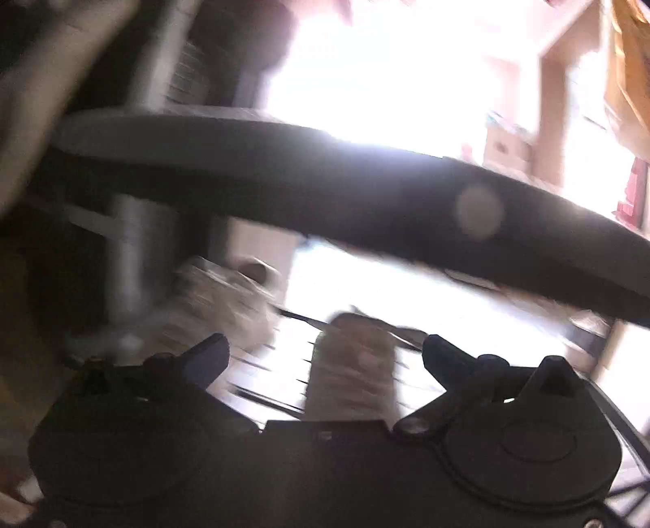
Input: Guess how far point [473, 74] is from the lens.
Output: 211.2 centimetres
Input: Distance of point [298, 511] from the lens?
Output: 3.7 centimetres
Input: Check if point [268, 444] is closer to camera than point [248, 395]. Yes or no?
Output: yes
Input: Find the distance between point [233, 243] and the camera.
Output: 53.4 centimetres
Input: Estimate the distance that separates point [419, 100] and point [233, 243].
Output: 227.0 centimetres
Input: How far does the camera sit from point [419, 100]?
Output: 211.8 centimetres
